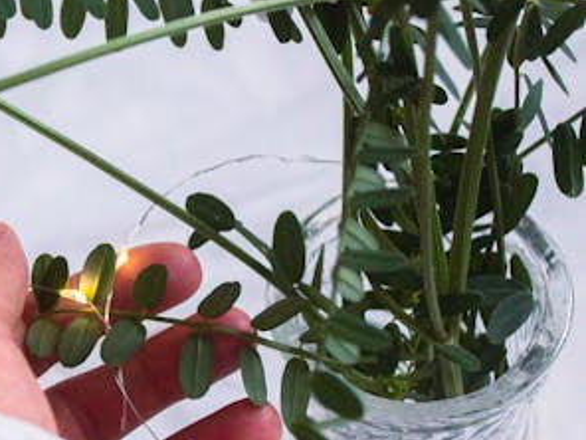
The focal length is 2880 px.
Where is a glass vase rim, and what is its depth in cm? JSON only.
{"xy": [521, 365], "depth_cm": 71.8}
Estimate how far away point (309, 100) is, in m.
1.003
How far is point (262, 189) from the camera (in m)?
0.967
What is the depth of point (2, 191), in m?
0.983
